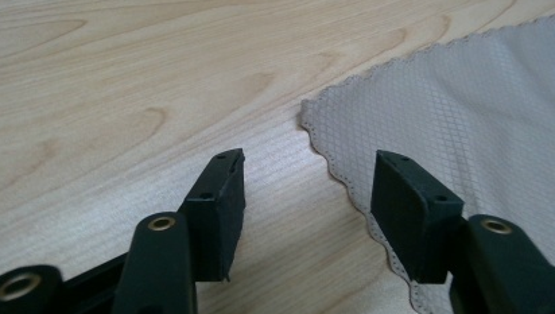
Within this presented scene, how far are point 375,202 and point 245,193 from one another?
47mm

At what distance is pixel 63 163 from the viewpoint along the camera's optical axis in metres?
0.109

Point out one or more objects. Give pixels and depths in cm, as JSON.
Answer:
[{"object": "cloth", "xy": [466, 109], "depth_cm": 14.1}]

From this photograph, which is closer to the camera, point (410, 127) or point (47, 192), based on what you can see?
point (47, 192)

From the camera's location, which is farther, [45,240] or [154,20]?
[154,20]

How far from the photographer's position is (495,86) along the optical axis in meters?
0.150

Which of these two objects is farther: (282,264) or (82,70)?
(82,70)

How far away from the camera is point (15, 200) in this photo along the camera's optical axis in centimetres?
10.2

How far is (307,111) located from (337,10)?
0.236 ft

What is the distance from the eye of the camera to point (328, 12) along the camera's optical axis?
0.161 metres

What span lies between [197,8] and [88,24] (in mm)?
52

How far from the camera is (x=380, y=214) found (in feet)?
0.304

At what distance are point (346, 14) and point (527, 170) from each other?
0.118 metres

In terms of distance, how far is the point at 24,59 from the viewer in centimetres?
12.6

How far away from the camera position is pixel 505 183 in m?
0.126

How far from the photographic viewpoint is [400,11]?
16.8 centimetres

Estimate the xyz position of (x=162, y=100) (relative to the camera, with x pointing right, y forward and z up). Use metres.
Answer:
(-0.049, 0.125, 0.024)

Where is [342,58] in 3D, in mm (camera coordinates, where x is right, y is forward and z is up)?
(33, 147, 50)
